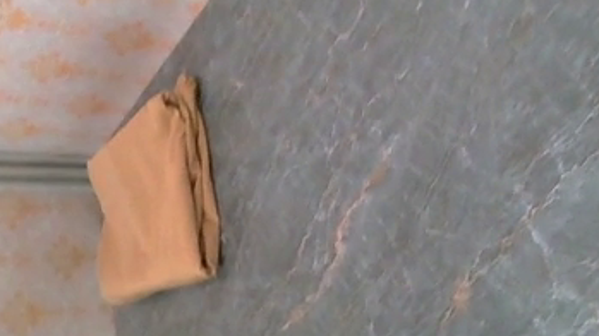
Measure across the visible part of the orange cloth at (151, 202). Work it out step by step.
True size ≈ 16.9 cm
Edge pixels: (138, 112), (165, 288)
Size in the image = sqrt((165 - 138)^2 + (288 - 112)^2) = 178 px
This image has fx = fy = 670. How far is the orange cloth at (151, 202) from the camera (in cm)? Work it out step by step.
Depth = focal length * true size / size in the image = 670 * 16.9 / 178 = 63.6 cm
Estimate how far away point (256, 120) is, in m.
0.56
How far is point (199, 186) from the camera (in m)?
0.61
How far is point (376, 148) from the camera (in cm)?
44.0
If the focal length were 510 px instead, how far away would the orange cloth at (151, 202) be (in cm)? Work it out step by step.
Depth = focal length * true size / size in the image = 510 * 16.9 / 178 = 48.4 cm
